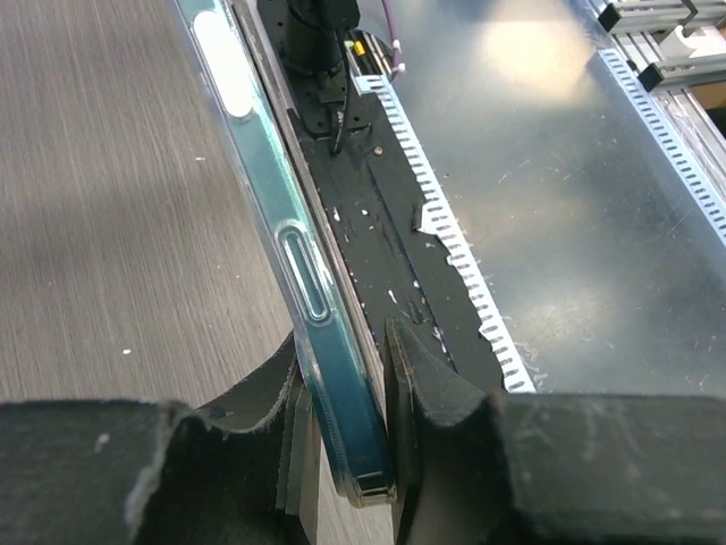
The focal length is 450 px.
I need to know which of pixel x=69, y=174 and pixel x=335, y=101 is farther from the camera.

pixel x=335, y=101

Camera distance of pixel x=644, y=179 in inches?

21.4 inches

Measure the straight-line distance from pixel x=347, y=476 to pixel x=335, y=101. I need it in inches.

16.9 inches

